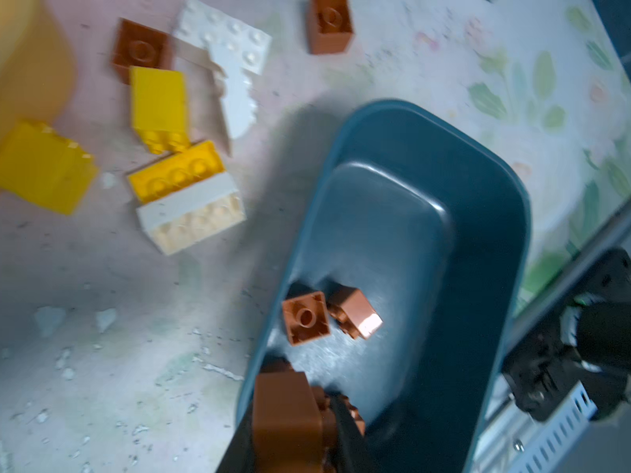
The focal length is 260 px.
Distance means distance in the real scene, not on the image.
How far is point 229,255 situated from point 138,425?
13.1cm

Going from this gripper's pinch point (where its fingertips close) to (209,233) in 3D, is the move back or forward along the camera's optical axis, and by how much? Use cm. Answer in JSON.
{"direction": "forward", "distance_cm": 9.9}

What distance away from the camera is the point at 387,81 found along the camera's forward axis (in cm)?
26.2

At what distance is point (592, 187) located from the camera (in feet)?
1.098

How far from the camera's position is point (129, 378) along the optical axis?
0.176m

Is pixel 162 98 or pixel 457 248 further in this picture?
pixel 457 248

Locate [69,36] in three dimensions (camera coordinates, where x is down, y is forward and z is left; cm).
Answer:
(-13.3, 18.6, 17.5)

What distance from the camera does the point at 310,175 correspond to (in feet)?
0.756

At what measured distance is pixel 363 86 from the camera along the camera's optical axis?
253 mm

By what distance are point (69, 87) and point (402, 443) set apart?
1.154ft

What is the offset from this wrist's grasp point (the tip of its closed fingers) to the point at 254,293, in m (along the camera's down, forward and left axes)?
(-0.014, 0.118, 0.042)

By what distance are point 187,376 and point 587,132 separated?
0.481 m

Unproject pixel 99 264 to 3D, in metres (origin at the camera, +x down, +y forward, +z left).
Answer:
(0.019, 0.178, 0.154)

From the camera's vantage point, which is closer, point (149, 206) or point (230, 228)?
point (149, 206)

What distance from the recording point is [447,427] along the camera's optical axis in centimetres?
19.3

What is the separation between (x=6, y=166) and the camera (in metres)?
0.144

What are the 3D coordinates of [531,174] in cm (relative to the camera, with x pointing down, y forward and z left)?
(-6.1, 30.7, -22.8)

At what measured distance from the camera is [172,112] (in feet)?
0.571

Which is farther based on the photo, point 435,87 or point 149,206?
point 435,87

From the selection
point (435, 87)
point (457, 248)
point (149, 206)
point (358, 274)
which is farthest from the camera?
point (435, 87)

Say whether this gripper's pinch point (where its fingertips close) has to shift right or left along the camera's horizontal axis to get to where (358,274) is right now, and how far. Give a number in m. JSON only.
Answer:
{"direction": "right", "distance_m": 0.044}

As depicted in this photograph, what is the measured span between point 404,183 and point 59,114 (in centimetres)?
27.2

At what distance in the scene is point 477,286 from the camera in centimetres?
22.5

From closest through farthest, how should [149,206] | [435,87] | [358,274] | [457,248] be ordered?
[149,206] < [358,274] < [457,248] < [435,87]

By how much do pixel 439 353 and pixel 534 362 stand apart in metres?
0.114

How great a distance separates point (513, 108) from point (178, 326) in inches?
15.03

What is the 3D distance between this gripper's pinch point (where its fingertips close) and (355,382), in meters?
0.150
